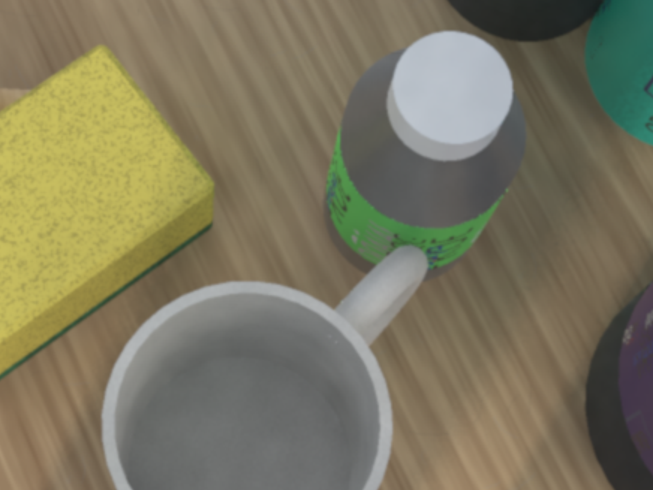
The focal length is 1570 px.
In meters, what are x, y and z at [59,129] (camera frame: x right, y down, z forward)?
(-0.076, -0.033, 0.447)

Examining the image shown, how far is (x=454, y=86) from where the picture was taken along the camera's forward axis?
1.293 ft

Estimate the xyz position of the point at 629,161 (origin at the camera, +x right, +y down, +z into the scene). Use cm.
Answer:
(9.6, -2.7, 50.2)

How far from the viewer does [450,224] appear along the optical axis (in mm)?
424

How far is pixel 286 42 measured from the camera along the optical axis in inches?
19.83

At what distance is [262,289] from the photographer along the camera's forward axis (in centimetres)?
39.5

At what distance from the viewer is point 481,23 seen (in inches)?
19.91

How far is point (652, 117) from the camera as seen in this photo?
48.0cm

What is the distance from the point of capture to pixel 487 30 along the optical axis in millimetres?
508

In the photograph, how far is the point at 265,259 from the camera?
0.483 metres

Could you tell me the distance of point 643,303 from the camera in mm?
436
